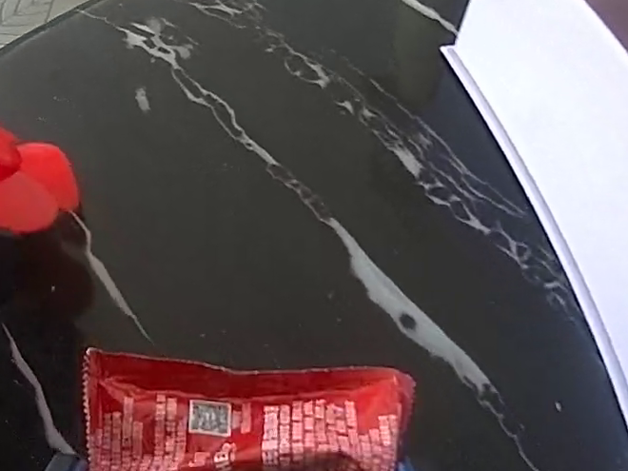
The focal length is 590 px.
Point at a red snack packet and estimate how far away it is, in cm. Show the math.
Position in the image: (175, 432)
Edges: (87, 434), (397, 454)
Span in pixels = sqrt((397 - 87)^2 + (454 - 434)^2) = 311 px
Actual span ≈ 6.6 cm
Depth = focal length * actual span / span in pixels = 590 * 6.6 / 311 = 12.5 cm
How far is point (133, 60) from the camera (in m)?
0.17
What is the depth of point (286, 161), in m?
0.16
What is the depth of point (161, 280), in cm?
14.2
